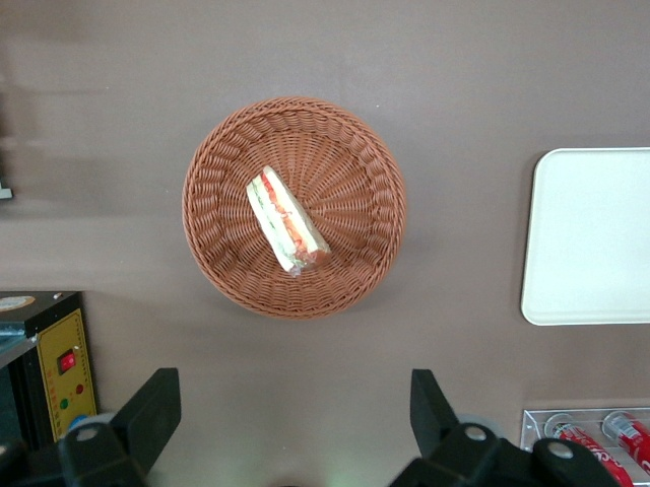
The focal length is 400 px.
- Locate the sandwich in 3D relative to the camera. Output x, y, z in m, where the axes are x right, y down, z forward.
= -0.033, -0.003, 0.456
